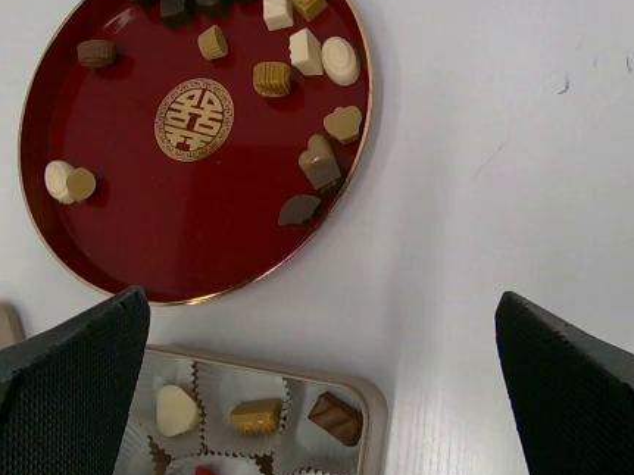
Which way should the gripper move sideways to bump into the gold emblem, left or right, from the camera's view?
left

With sorted(objs, key=lambda o: -o.x), would the gold emblem appear before or after a detection at the image's centre column?
after

